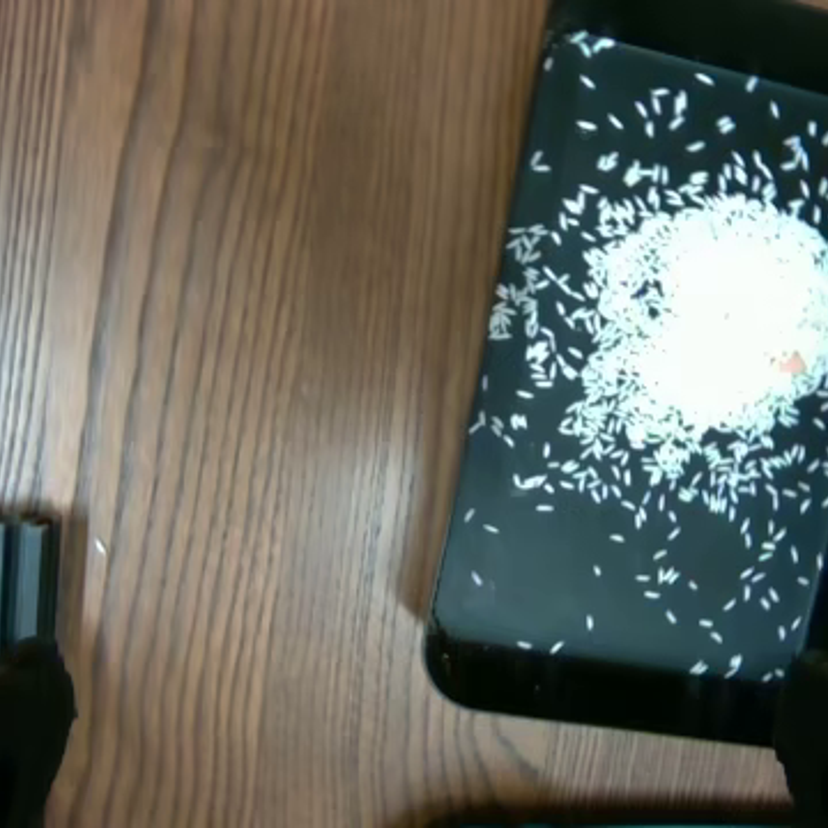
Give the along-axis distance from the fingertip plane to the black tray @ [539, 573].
0.179 m
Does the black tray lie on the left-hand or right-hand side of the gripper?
Right
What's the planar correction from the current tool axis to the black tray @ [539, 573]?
0.047 m to the right / 0.123 m down
